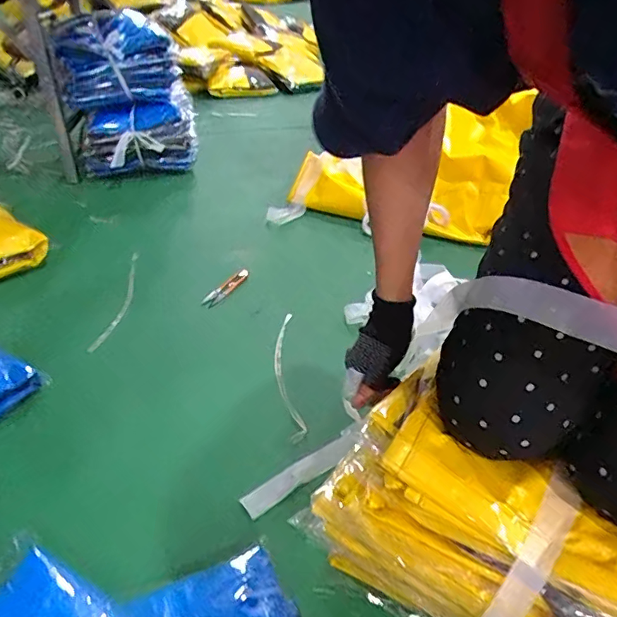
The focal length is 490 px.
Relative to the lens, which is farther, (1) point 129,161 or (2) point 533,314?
(1) point 129,161

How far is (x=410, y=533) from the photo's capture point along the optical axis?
16.18 inches

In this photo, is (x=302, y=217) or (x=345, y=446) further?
(x=302, y=217)

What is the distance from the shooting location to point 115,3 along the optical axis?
223.5 cm

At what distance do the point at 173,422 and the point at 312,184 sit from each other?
0.707 m

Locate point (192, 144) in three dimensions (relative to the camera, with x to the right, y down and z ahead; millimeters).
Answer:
(-317, -448, 1347)

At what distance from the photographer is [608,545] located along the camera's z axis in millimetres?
366

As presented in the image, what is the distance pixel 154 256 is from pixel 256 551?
713 mm

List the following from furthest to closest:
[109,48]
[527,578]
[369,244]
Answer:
1. [109,48]
2. [369,244]
3. [527,578]

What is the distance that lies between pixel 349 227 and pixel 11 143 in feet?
3.762

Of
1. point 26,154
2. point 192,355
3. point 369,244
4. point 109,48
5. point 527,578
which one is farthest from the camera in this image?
point 26,154

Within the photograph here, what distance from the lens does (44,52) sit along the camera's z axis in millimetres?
1136

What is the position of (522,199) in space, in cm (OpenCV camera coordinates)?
(18.9, -9.6, 44.0)

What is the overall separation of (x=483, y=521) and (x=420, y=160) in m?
0.316

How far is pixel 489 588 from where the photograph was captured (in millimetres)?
379

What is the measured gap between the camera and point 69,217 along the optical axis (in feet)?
3.930

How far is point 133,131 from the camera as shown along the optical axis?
4.143 ft

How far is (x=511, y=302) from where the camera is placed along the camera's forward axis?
393 millimetres

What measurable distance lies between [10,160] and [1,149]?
0.068m

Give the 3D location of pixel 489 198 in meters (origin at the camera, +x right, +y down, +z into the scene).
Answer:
(0.415, -0.251, 1.141)

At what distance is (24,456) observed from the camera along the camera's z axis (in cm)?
61.3

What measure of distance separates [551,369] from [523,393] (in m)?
0.027

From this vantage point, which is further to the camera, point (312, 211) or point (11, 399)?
point (312, 211)
